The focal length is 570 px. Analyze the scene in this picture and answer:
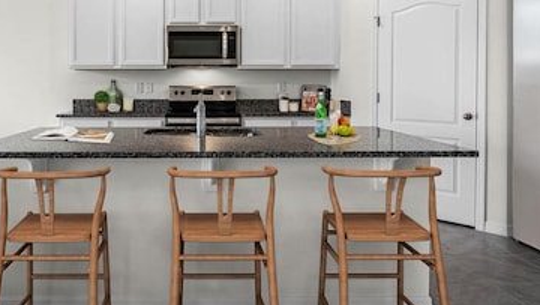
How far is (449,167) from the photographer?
16.4 feet

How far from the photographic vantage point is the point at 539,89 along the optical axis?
13.3 ft

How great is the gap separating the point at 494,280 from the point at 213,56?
131 inches

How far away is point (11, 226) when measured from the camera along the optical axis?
8.84 ft

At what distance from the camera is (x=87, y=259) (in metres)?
2.12

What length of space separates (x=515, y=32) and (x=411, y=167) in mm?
1915

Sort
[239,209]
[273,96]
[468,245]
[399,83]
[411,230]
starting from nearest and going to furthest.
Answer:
[411,230] < [239,209] < [468,245] < [399,83] < [273,96]

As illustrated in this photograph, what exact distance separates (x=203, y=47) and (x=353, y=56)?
146 cm

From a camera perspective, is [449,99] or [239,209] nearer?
[239,209]

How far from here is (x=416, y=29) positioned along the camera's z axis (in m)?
5.14

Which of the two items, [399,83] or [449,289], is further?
[399,83]

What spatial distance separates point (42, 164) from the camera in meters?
2.58

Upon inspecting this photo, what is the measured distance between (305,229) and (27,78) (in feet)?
13.9

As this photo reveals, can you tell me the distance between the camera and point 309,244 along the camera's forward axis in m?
2.90

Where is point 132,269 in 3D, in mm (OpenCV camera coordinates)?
(-675, 577, 2767)

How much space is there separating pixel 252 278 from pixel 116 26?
378 centimetres

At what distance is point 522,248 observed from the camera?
4320 mm

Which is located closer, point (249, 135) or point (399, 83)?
point (249, 135)

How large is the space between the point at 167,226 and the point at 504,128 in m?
3.05

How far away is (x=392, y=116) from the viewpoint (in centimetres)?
534

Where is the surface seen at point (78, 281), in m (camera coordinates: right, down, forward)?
(-0.93, 0.63, 2.72)

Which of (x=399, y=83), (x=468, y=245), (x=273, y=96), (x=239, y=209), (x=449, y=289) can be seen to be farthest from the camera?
(x=273, y=96)

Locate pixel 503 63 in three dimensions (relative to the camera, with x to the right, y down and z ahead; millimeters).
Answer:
(1770, -683, 4730)
